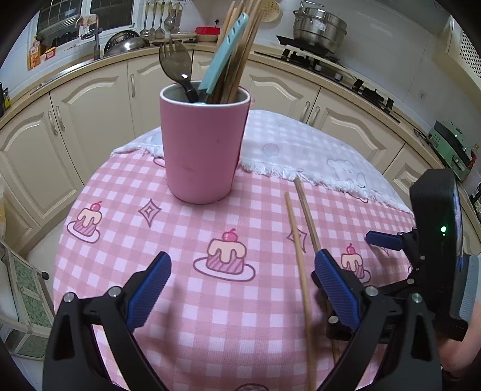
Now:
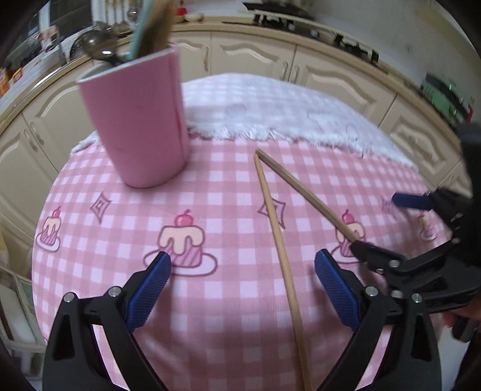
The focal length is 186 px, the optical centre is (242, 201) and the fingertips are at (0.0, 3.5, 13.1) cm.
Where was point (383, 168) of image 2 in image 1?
[383, 213]
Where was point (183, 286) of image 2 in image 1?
[227, 288]
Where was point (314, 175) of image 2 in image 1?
[329, 214]
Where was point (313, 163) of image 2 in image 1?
[328, 204]
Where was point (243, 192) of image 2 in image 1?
[276, 221]
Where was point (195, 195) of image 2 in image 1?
[240, 218]
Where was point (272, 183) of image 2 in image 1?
[298, 217]
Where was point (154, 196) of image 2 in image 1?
[204, 213]
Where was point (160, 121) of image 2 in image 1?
[228, 156]
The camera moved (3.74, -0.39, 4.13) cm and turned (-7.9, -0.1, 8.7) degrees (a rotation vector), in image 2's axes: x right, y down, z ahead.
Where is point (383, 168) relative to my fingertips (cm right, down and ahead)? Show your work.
In image 1: (383, 213)
Lens distortion: too large to triangulate
Depth by eye ≈ 20.1 cm
Right of the camera ≈ 19.8 cm
Down from the camera ≈ -4.6 cm
From the fingertips = (right, down, depth) - fingertips = (19.8, -4.6, 20.1) - (0.0, 3.5, 13.1) = (19.8, -8.1, 7.0) cm
Between the fingers? no
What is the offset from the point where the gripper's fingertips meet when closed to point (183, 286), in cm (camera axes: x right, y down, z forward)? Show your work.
In image 1: (227, 288)
Lens distortion: too large to triangulate
Depth by eye ≈ 11.2 cm
Right of the camera ≈ -4.0 cm
Down from the camera ≈ 5.8 cm
From the fingertips = (right, down, depth) - fingertips = (-4.0, 5.8, 11.2) - (0.0, 3.5, 13.1) = (-4.0, 2.3, -1.9) cm
Between the fingers? maybe
